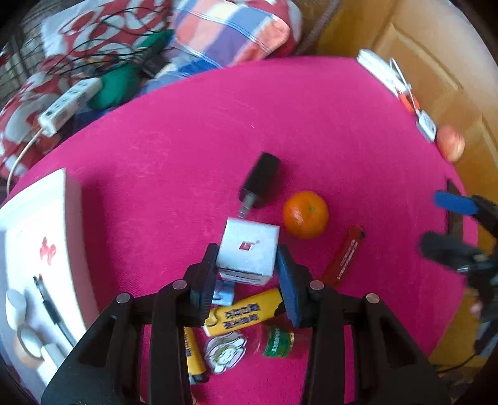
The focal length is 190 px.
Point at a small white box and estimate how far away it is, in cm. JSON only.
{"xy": [249, 251], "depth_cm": 10.1}
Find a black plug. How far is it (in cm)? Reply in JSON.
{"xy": [261, 180], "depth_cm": 15.3}
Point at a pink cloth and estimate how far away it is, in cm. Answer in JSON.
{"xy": [280, 109], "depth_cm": 21.7}
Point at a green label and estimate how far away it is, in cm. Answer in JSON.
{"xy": [277, 341], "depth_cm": 11.2}
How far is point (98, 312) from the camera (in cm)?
11.8
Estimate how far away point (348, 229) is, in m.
0.173
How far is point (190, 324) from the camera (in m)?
0.064
